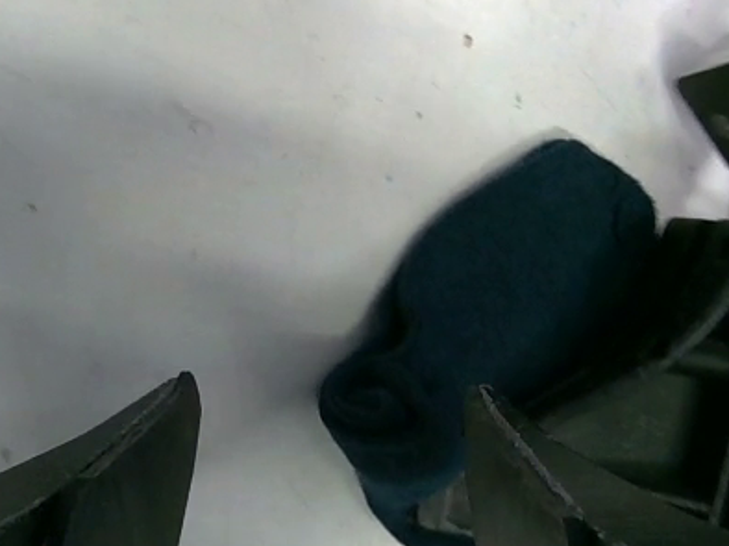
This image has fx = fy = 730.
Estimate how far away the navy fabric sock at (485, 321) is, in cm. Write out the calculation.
Actual size ≈ 12.2 cm
Edge pixels: (380, 518), (580, 145)
Size in pixels = √((580 − 380)² + (518 − 145)²) = 423 px
Depth = focal length × actual size / size in pixels = 730 × 12.2 / 423 = 21.1 cm
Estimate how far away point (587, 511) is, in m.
0.082
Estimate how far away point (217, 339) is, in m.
0.167
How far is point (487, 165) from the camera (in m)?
0.200
